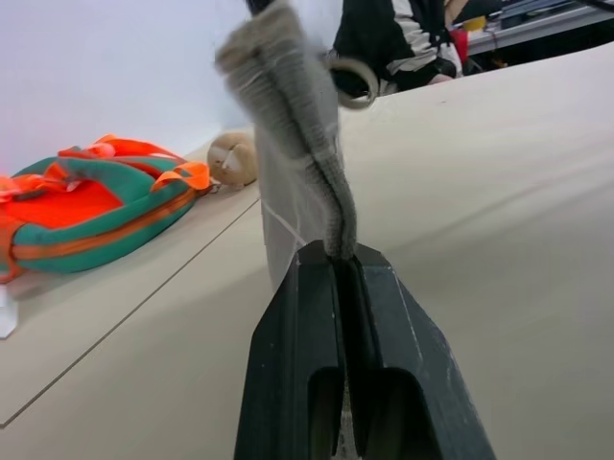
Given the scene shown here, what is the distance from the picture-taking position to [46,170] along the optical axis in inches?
18.97

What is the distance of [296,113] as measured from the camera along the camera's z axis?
68mm

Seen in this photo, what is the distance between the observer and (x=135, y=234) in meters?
0.403

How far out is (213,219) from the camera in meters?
0.406

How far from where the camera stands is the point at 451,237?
238 millimetres

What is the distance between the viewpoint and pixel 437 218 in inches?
10.39

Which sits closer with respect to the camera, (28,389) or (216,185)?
(28,389)

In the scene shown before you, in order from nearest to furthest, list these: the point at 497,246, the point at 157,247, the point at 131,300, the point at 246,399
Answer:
the point at 246,399, the point at 497,246, the point at 131,300, the point at 157,247

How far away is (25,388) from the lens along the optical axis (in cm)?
24.9

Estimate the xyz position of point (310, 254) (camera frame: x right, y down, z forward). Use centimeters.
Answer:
(0.1, 0.4, 7.6)

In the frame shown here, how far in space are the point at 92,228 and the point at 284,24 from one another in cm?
39.2

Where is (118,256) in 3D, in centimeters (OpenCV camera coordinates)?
(-19.5, 2.5, 39.9)

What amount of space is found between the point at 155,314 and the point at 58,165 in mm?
324

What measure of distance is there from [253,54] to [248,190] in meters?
0.396

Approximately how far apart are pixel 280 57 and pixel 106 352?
25.4cm

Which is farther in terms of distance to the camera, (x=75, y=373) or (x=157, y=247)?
(x=157, y=247)

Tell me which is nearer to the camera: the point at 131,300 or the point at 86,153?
the point at 131,300

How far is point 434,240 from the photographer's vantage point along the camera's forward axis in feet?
0.795

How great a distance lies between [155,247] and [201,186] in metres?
0.090

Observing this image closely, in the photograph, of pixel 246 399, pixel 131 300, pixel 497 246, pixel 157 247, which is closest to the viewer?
pixel 246 399

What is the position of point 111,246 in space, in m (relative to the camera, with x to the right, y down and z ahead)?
(-0.201, 0.015, 0.397)

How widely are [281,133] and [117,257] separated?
1.261 feet

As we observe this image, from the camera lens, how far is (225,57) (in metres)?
0.066
